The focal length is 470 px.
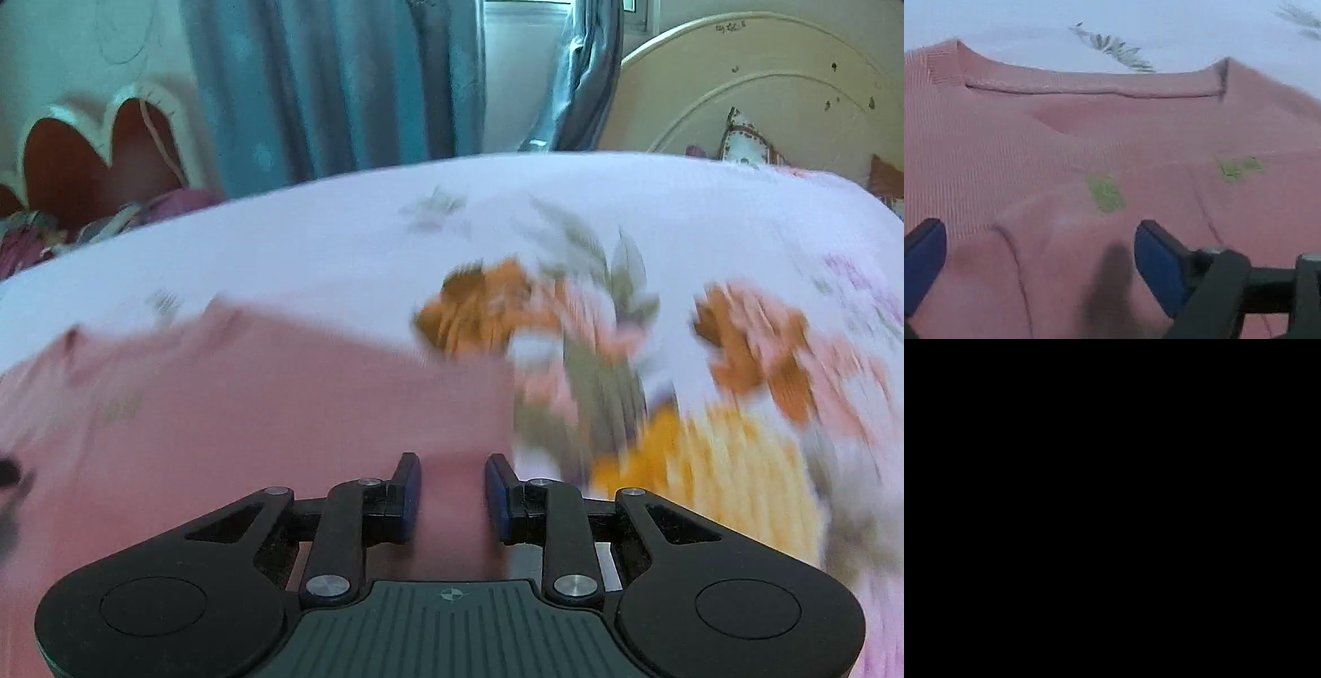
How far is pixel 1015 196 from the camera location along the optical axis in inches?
7.38

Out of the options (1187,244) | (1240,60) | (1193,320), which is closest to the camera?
(1193,320)

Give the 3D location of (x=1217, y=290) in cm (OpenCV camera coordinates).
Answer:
(2.2, 2.5, 9.1)

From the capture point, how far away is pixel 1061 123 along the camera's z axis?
0.226 m

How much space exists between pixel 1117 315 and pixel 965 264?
0.058 meters

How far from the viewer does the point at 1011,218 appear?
0.178m

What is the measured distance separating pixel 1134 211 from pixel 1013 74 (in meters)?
0.104

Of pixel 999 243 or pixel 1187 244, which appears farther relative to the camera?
pixel 1187 244

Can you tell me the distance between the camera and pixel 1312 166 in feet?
0.852

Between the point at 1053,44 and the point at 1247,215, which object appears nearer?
the point at 1247,215

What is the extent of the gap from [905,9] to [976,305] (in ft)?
0.674

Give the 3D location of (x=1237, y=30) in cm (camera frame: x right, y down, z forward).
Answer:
(10.5, -11.1, 36.1)

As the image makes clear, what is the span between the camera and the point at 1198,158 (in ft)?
0.775

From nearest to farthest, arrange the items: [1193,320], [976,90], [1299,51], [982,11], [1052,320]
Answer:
[1193,320], [1052,320], [976,90], [982,11], [1299,51]

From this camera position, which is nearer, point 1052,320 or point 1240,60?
point 1052,320

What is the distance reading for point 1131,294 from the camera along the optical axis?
0.563ft

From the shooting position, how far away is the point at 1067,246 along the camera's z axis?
177mm

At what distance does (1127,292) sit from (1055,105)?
0.349 feet

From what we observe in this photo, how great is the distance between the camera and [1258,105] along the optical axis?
287 mm

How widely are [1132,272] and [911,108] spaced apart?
0.125m

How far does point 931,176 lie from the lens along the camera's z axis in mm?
181

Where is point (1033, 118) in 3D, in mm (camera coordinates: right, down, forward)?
(-38, -25, 223)

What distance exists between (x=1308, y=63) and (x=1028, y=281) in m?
0.310
